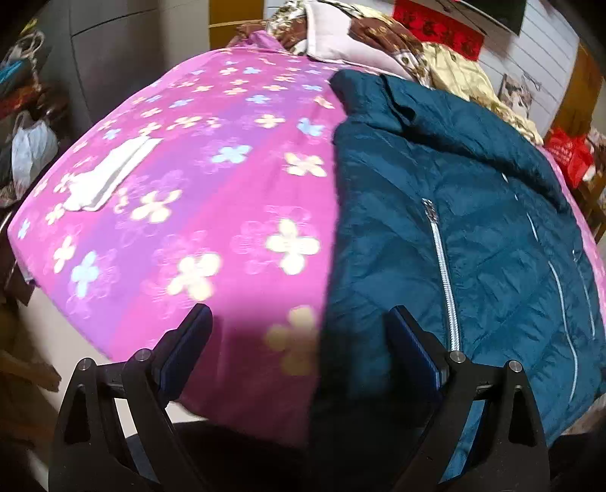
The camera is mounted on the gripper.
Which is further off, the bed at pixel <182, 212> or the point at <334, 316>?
bed at pixel <182, 212>
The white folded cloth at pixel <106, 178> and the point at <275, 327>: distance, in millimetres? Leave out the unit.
254
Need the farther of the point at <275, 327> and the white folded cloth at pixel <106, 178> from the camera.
white folded cloth at pixel <106, 178>
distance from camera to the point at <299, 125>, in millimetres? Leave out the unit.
264
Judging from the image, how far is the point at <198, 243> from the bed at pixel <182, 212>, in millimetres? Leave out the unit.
39
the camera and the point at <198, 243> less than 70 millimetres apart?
No
